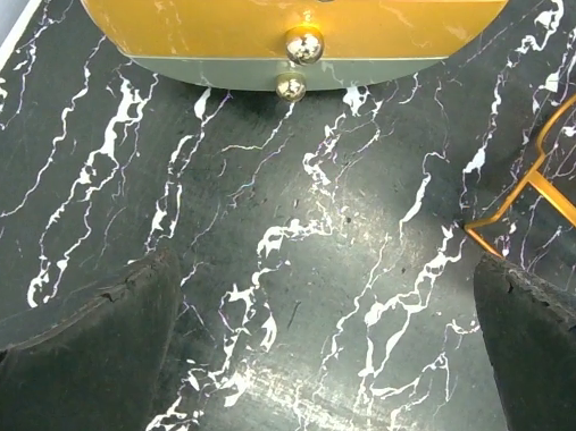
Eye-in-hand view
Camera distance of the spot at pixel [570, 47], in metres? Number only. 0.437
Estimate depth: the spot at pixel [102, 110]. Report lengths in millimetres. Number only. 404
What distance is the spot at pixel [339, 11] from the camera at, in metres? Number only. 0.253
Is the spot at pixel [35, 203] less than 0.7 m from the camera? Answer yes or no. yes
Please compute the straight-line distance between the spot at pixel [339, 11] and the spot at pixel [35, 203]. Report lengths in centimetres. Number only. 28.1
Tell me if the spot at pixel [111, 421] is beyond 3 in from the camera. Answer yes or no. yes
